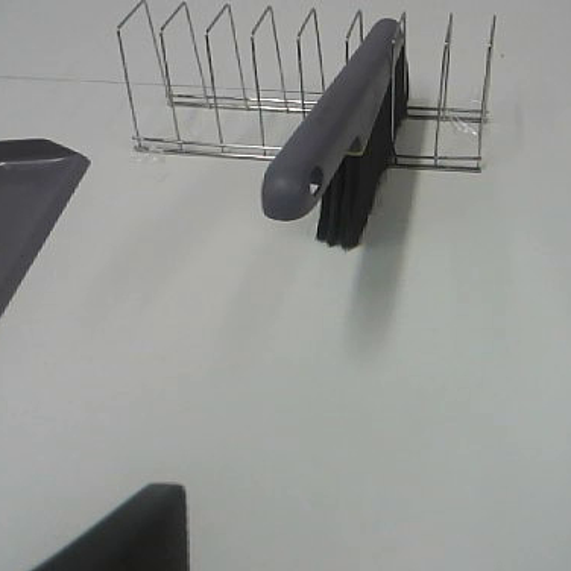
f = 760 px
**Question:** how do i move the hand so it points straight at the brush seen at column 336, row 129, left/right and up/down
[A] left: 3 cm and up: 3 cm [B] left: 3 cm and down: 3 cm [C] right: 3 cm and up: 3 cm [D] right: 3 cm and down: 3 cm
**Answer:** A

**Question:** How far past the fingertips, in the pointing direction, is the brush seen at column 336, row 129?
[A] 37 cm [B] 24 cm
**Answer:** A

